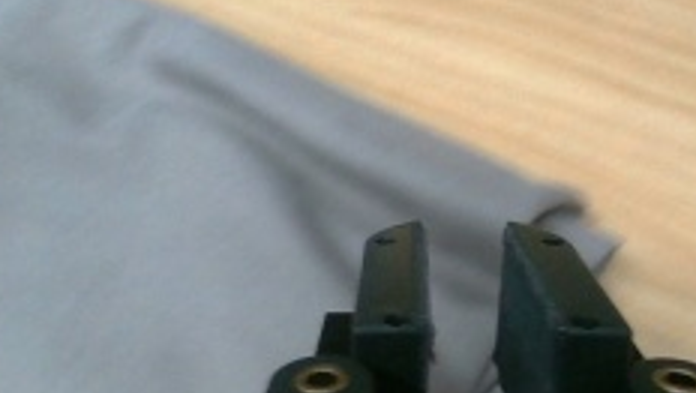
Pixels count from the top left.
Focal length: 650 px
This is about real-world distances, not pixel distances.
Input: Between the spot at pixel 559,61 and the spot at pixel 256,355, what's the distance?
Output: 128mm
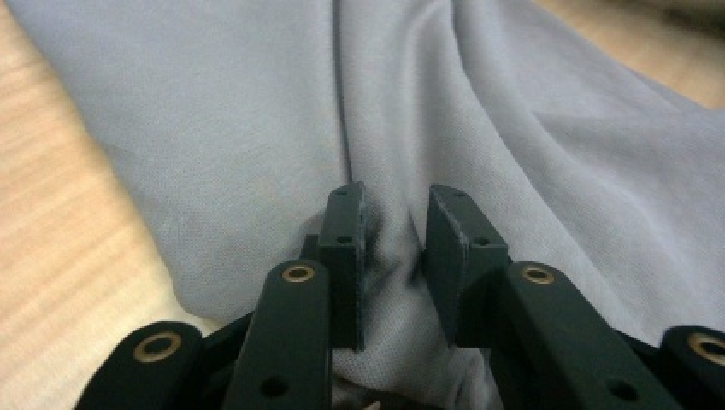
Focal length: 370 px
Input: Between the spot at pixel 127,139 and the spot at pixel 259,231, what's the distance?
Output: 52mm
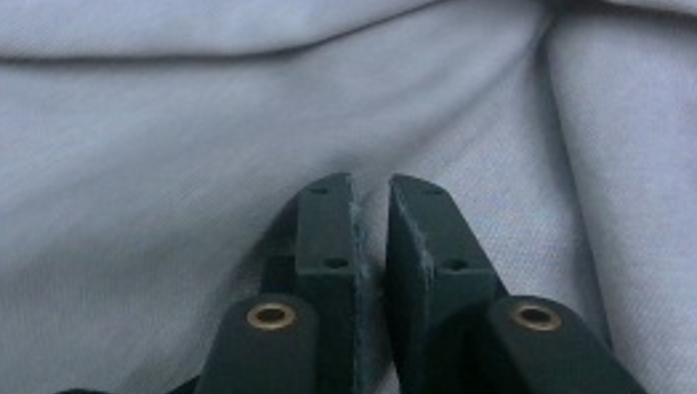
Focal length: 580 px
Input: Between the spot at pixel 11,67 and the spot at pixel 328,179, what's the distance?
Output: 71mm
